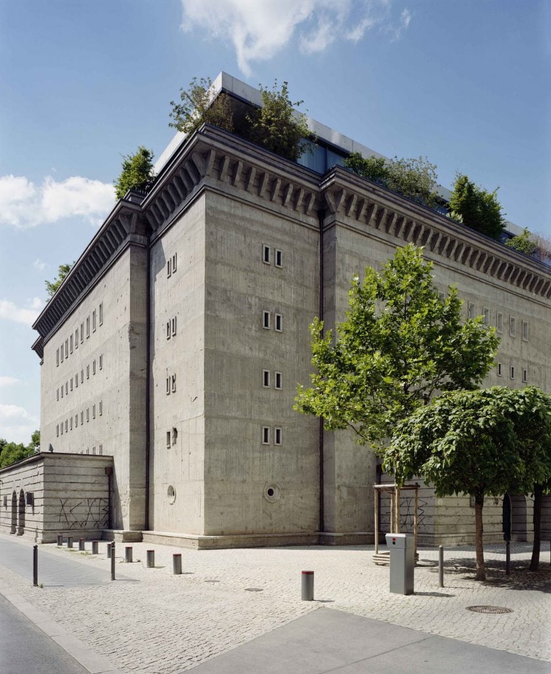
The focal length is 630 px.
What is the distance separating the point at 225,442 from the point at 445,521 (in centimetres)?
1116

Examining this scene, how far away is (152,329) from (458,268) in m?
21.5

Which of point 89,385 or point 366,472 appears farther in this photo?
point 89,385

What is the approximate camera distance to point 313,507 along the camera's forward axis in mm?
33964

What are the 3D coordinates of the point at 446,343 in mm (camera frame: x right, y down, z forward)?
(6204, 239, 22890)

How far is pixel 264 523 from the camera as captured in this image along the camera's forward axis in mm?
31964

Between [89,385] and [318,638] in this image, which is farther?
[89,385]

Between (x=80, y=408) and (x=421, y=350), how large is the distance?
113 feet

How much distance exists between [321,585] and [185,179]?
24.1 m

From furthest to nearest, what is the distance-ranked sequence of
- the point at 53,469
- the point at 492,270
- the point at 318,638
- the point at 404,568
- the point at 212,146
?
1. the point at 492,270
2. the point at 53,469
3. the point at 212,146
4. the point at 404,568
5. the point at 318,638

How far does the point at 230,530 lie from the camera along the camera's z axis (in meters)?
30.7

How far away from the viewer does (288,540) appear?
32.1 m

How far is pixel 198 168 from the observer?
1298 inches

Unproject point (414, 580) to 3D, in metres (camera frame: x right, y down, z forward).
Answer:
(3.64, 6.39, 16.54)

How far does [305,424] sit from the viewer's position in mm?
34716

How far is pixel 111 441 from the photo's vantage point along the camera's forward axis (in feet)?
135

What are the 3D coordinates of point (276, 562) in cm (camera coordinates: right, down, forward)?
(5, 833, 2326)

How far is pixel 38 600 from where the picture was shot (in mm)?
15333

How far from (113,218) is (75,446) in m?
20.0

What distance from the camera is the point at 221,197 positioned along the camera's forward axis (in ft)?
109

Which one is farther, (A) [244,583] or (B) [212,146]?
(B) [212,146]

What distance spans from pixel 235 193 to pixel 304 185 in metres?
4.47

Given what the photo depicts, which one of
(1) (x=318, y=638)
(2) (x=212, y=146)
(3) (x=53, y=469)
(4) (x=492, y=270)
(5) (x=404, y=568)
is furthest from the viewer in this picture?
(4) (x=492, y=270)
